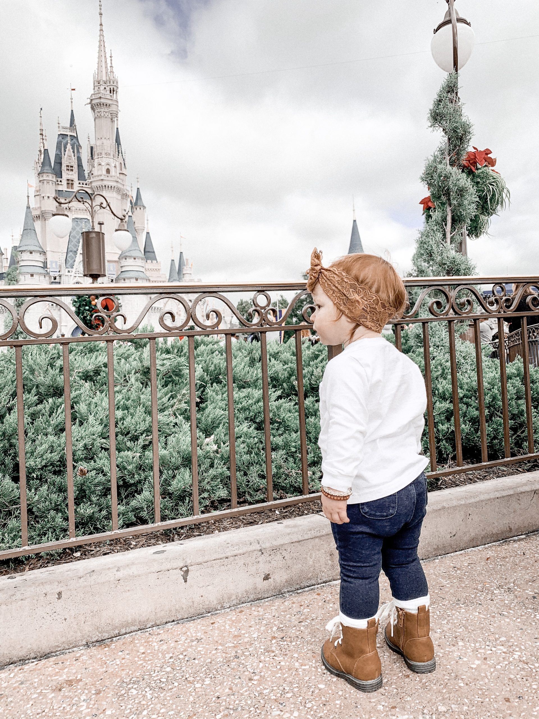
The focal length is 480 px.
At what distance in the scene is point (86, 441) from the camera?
92.2 inches

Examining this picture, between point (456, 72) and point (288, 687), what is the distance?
4.46 m

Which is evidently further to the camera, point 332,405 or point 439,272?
point 439,272

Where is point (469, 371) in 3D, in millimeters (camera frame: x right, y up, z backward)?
(1480, -92, -3545)

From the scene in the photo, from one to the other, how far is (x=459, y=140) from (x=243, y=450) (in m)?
3.12

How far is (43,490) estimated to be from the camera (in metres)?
2.19

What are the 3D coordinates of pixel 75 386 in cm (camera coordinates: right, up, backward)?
(-110, -15, -272)

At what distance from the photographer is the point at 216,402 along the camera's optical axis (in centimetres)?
286

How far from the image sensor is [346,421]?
1386 millimetres

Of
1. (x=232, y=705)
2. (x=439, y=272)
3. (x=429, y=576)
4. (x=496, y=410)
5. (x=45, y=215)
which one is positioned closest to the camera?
(x=232, y=705)

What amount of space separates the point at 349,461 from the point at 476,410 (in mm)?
2098

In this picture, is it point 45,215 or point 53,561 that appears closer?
point 53,561

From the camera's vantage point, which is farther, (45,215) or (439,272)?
(45,215)

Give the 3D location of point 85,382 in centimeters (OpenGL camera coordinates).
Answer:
(-108, -13, -281)

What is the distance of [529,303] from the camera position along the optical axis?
263 cm

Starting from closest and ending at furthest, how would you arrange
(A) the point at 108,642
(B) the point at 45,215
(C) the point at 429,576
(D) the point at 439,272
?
1. (A) the point at 108,642
2. (C) the point at 429,576
3. (D) the point at 439,272
4. (B) the point at 45,215

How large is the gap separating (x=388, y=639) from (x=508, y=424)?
1635 mm

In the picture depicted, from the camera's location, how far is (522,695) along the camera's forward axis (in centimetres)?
139

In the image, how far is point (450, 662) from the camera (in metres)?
1.55

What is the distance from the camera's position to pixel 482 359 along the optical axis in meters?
4.05

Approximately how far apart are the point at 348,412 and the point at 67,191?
8880 cm

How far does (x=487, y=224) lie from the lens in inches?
179

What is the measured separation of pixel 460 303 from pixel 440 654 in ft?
6.98
